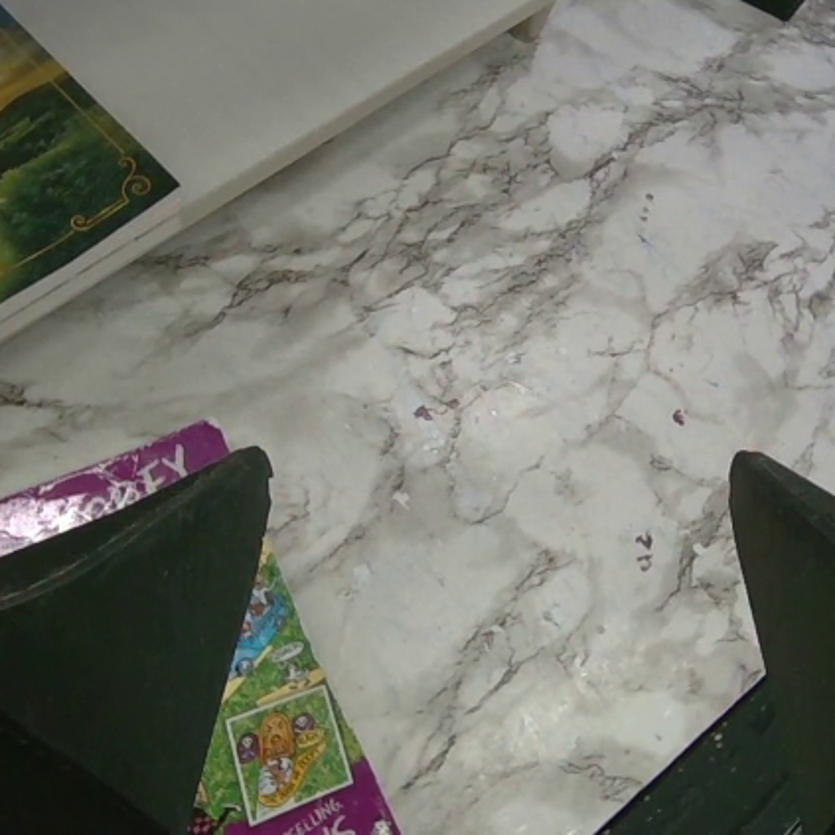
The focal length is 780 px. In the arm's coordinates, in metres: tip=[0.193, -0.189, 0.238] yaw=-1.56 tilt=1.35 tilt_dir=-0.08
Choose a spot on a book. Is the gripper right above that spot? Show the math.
Book: at (287, 770)
Where the gripper would land: (334, 628)
Offset right in the picture ≈ -0.015 m
Offset up in the picture ≈ -0.056 m
Picture right, in the arm's axes = (cos(yaw), sin(yaw)) = (cos(-1.56), sin(-1.56)) = (0.011, -1.000)
Picture up, in the arm's axes = (-sin(yaw), cos(yaw)) = (1.000, 0.011)
Move = offset right · picture right + offset up · picture up = -0.015 · (0.011, -1.000) + (-0.056) · (1.000, 0.011) = (-0.056, 0.014) m
New position = tip + move = (0.193, -0.189) + (-0.056, 0.014) = (0.137, -0.175) m
Distance to move = √((-0.056)² + 0.014²) = 0.058 m
Lined up (within 0.02 m)? 0.058 ≥ 0.02, so no
